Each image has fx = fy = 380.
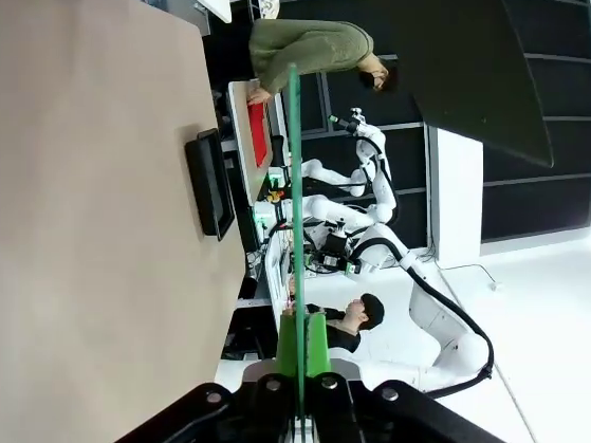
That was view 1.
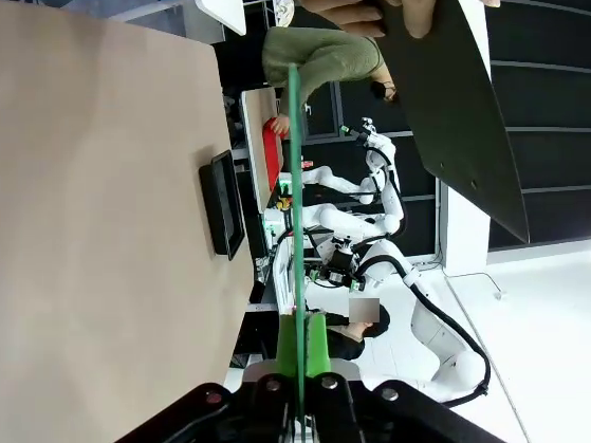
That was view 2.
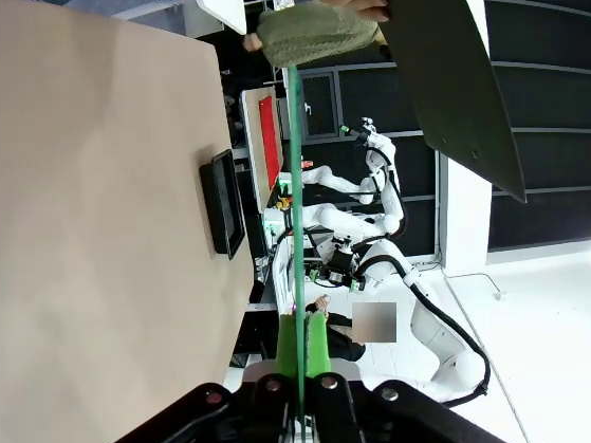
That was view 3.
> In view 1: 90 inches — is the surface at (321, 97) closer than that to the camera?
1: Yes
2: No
2
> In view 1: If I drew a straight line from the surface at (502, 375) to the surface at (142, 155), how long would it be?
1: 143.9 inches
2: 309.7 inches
1
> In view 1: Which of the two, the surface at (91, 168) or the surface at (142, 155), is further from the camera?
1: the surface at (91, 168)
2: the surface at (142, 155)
2
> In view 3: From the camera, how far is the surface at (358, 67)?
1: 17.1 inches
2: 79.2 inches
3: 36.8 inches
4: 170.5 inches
4
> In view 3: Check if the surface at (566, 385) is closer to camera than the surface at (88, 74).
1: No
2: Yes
1
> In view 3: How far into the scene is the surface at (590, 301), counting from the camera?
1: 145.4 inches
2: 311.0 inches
1
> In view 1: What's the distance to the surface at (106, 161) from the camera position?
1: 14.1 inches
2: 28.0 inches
1
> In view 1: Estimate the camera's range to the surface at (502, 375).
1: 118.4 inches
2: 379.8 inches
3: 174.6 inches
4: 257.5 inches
1
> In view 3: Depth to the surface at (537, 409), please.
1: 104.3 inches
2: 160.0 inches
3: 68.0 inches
1
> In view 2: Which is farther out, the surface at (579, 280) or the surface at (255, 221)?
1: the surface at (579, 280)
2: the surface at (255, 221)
1
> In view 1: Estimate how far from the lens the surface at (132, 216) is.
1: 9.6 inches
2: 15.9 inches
2
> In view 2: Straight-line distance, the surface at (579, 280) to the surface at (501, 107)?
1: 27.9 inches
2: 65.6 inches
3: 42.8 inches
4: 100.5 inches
4
